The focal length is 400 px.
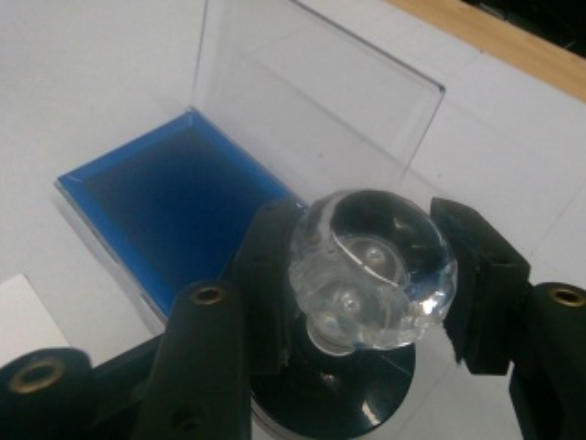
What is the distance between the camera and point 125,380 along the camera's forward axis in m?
0.066

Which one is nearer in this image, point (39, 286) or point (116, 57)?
point (39, 286)

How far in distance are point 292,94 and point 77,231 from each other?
0.158 metres

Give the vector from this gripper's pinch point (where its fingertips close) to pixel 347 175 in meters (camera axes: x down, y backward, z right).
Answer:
(-0.033, -0.126, 0.013)

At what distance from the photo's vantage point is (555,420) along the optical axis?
0.056 meters

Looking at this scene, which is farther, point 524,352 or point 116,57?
point 116,57

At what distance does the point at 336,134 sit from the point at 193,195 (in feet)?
0.331

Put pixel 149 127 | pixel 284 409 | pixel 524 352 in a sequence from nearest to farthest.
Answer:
1. pixel 524 352
2. pixel 284 409
3. pixel 149 127

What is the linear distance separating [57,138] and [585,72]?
16.44 inches

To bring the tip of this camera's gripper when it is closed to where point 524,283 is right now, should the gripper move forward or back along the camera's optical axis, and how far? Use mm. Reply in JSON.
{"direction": "back", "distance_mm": 41}

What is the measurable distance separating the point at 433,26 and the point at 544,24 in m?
1.614

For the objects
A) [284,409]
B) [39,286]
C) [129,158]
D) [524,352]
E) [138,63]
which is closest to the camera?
[524,352]

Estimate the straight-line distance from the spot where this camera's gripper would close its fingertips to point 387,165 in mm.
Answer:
142

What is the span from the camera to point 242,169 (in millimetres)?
221

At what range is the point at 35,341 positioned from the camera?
0.604 ft

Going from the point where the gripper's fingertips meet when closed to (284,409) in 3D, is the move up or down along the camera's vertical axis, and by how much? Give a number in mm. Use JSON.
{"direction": "down", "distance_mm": 38}

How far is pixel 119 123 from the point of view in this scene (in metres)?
0.264

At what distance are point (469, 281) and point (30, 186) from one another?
243 mm

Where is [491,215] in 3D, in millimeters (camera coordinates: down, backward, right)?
(-3, -219, 115)

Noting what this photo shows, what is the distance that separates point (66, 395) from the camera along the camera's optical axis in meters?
0.056

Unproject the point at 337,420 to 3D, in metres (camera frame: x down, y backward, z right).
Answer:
(0.047, -0.093, 0.011)

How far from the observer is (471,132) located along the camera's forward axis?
10.17 inches

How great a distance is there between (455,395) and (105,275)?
171 mm

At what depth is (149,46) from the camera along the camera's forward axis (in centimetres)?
31.3

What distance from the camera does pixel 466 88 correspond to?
0.286m

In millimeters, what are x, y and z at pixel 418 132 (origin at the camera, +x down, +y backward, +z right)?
(-58, -257, 83)

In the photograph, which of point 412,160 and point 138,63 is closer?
point 412,160
